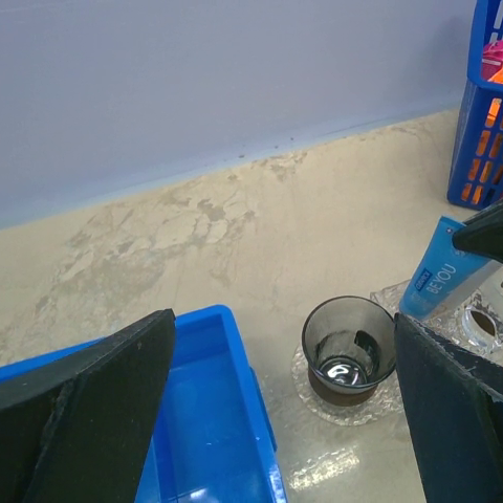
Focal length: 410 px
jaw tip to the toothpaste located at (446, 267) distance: 18.5cm
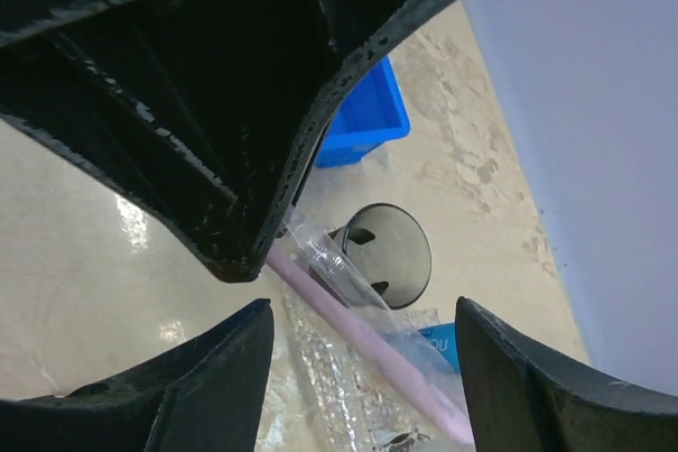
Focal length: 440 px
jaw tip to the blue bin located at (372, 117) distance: 32.1cm
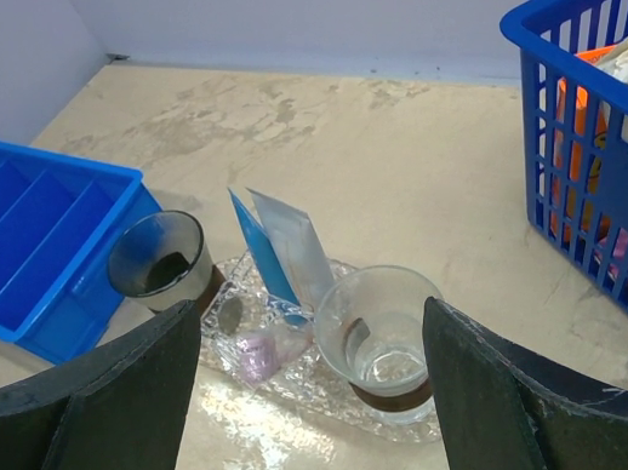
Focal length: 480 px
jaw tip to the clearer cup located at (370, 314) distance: 20.5cm
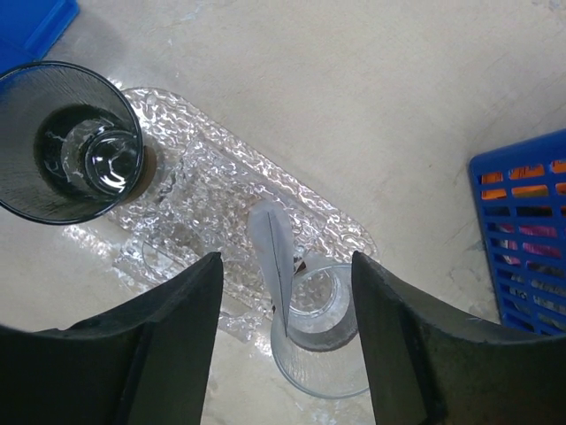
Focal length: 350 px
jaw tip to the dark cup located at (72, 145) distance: 18.2cm
